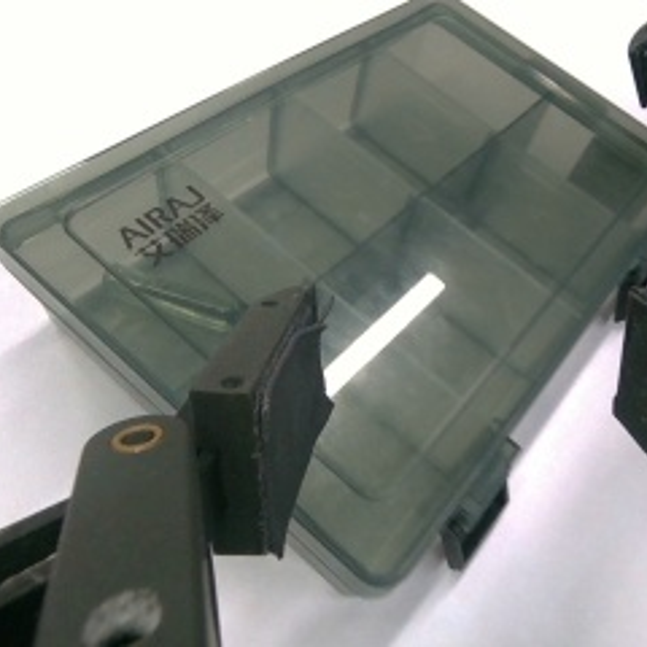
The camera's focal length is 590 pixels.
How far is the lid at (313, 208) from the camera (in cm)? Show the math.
Physical size ≈ 13.6 cm
Edges: (190, 110), (537, 388)
Size in the image = √((537 - 190)² + (388 - 110)²) = 445 px
Distance = focal length × physical size / size in the image = 590 × 13.6 / 445 = 18.0 cm
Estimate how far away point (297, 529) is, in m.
0.13
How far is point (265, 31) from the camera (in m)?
0.28
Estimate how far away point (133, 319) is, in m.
0.14
